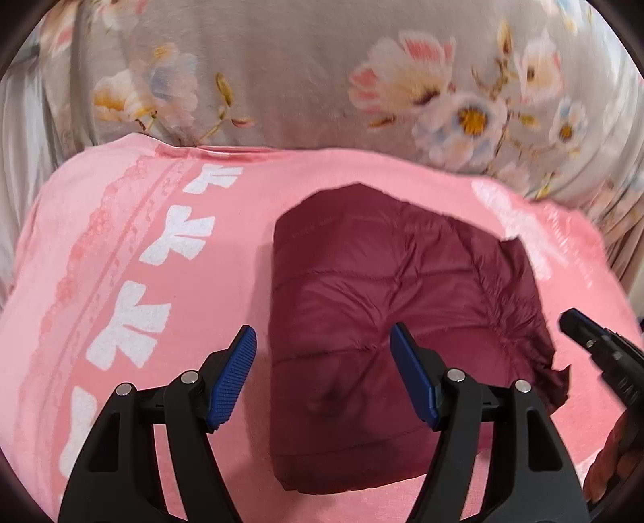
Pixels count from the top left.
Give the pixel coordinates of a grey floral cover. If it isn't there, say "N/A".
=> 322,81
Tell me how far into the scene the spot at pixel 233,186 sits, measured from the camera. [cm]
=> 38.3 cm
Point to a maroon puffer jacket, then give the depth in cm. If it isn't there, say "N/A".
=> 383,297, 18.0 cm
